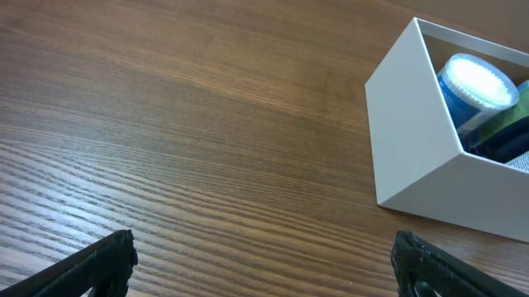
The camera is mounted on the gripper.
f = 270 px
Prompt: Where is the box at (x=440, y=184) left-right relative to the gripper fingers, and how far in centimetres? Tell me briefly.
Response: Maybe 14.4 centimetres right.

Prompt: Measured only along the gripper's pointing direction, how far away from the fingertips is the box in centimetres? Tell me briefly.
Response: Approximately 11.3 centimetres.

